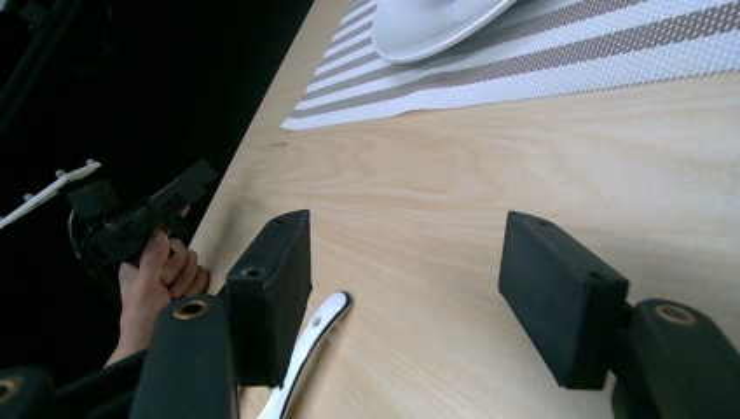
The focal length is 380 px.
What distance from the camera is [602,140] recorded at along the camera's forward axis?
0.433 ft

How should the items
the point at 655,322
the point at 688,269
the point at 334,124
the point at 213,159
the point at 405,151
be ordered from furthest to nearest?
the point at 213,159
the point at 334,124
the point at 405,151
the point at 688,269
the point at 655,322

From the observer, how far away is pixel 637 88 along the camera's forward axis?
130mm

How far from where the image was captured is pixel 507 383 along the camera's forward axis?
0.401ft

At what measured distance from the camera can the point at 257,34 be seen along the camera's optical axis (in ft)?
3.792

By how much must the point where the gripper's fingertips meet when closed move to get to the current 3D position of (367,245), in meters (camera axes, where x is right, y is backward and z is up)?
(-0.010, -0.101, -0.014)

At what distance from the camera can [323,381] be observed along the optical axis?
0.632 feet

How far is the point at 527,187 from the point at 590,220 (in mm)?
29

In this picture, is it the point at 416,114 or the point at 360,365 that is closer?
the point at 360,365

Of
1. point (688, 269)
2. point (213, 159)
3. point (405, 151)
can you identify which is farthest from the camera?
point (213, 159)

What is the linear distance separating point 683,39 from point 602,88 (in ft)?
0.084

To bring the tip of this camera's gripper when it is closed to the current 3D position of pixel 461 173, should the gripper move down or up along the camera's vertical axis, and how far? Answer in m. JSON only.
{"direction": "up", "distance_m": 0.023}

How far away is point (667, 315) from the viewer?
0.205ft

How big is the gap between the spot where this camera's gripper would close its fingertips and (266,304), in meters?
0.052

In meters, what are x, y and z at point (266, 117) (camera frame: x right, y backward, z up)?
(-0.143, -0.524, 0.126)

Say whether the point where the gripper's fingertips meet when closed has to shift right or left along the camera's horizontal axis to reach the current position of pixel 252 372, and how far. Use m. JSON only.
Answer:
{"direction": "left", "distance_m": 0.032}

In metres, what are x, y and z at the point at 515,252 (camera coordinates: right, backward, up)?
(0.035, -0.091, -0.010)

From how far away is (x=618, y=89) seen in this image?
5.31 inches

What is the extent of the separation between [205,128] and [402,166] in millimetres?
1048

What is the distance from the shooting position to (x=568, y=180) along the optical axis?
0.136 m

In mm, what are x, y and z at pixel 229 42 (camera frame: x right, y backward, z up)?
(-413, -1116, 492)

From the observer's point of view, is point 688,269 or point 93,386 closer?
point 93,386

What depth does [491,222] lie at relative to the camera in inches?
6.08

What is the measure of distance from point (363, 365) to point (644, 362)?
0.446ft

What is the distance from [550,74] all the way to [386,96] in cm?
13.0

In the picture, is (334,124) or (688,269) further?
(334,124)

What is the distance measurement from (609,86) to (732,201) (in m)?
0.059
